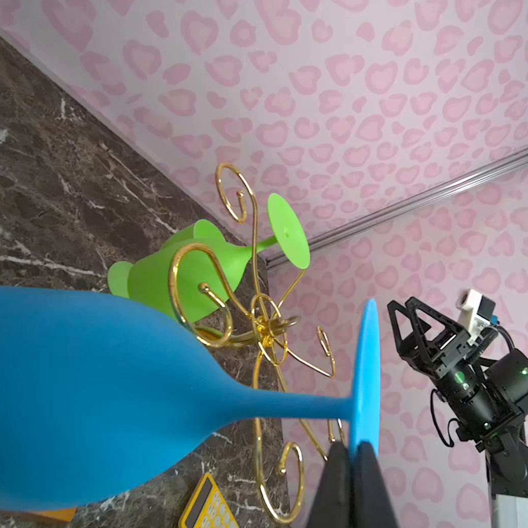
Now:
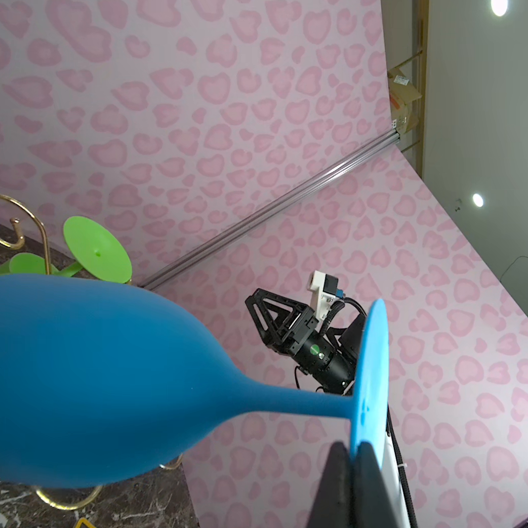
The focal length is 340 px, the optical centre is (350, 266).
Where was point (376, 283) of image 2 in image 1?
[509, 309]
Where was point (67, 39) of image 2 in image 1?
[264, 21]
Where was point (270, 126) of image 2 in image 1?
[423, 121]
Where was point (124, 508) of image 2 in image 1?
[236, 471]
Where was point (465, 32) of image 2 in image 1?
out of view
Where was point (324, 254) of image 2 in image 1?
[452, 264]
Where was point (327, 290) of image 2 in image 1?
[481, 313]
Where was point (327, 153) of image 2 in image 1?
[475, 156]
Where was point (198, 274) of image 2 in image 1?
[320, 259]
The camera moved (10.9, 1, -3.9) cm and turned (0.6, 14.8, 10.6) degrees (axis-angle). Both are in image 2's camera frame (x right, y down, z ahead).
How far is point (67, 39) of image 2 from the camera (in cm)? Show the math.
Same point in image 1: (264, 21)
Lens distortion: small, but non-square pixels can throw off triangulation
Depth by eye ≈ 56.3 cm
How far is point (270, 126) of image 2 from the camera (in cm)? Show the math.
Same point in image 1: (423, 121)
Lens distortion: small, but non-square pixels can throw off triangulation
Depth by eye ≈ 89.4 cm
